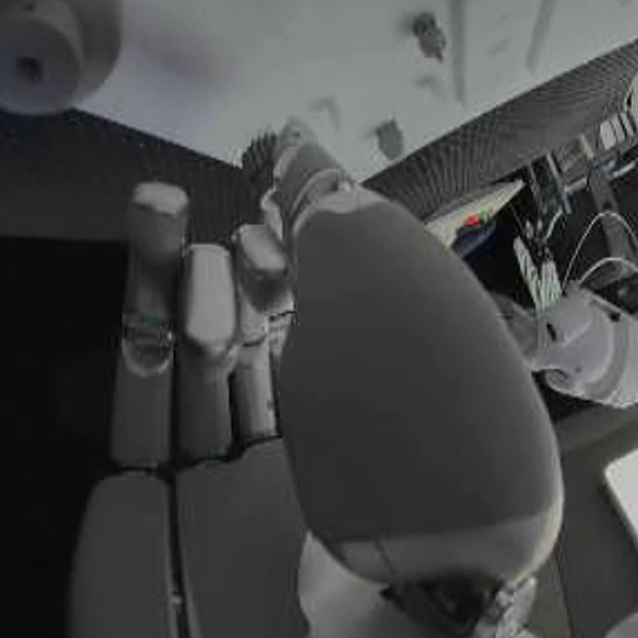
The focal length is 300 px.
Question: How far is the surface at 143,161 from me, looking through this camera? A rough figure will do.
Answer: about 0.15 m

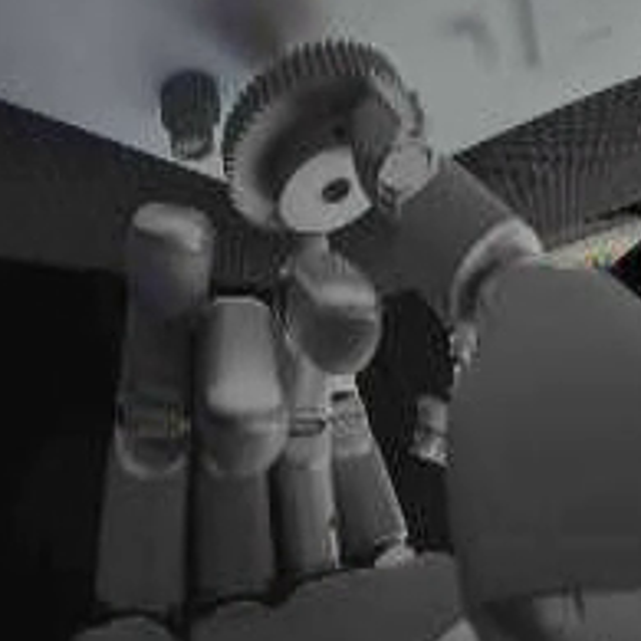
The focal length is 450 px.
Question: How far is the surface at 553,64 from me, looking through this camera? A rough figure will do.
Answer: about 0.17 m

